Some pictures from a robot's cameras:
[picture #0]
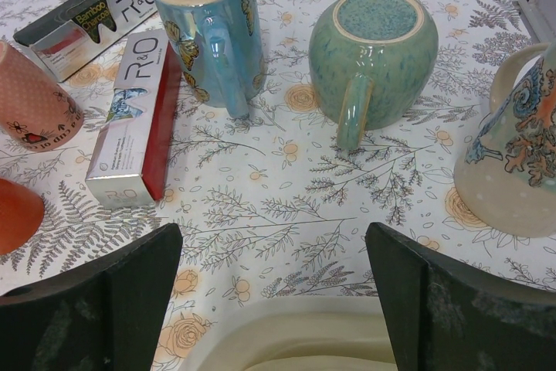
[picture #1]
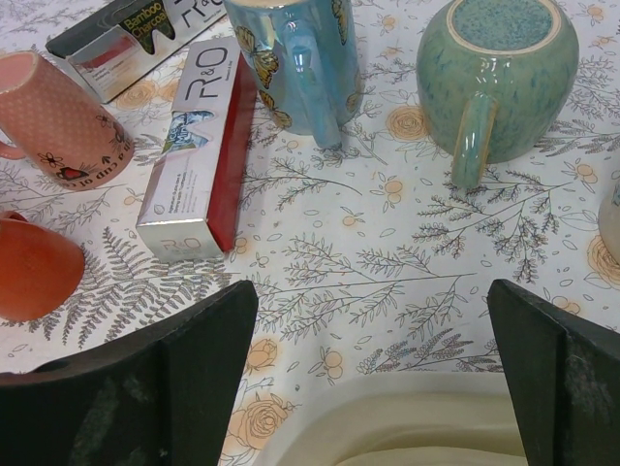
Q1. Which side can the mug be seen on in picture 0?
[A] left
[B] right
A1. [A]

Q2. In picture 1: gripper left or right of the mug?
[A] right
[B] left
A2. [A]

